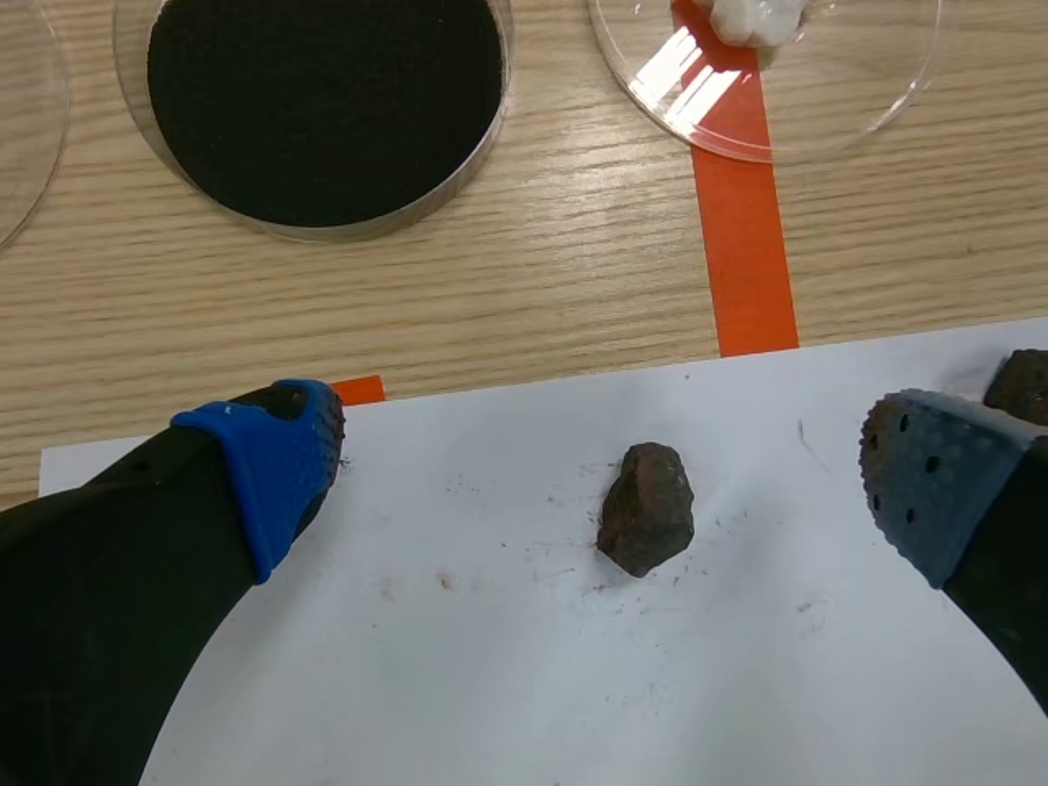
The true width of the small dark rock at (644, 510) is 2.1 cm.
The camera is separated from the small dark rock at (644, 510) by 13.5 cm.
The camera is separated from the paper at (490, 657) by 15.3 cm.
